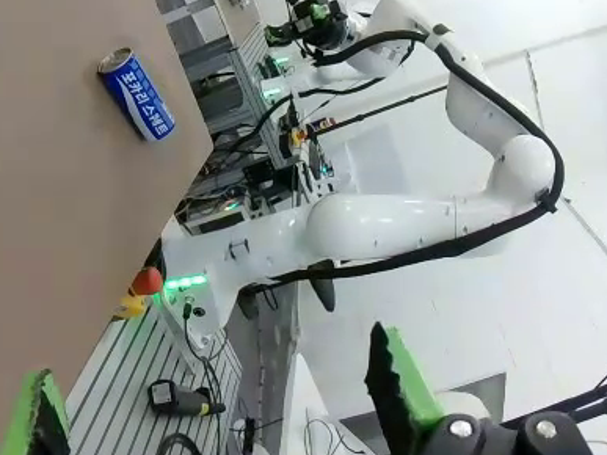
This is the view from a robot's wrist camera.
### Does the can at (137, 96) fit in 2.2 cm of space side to side? Yes or no?
No

### Let me know the length of the can at (137, 96).
It's about 13.9 cm long.

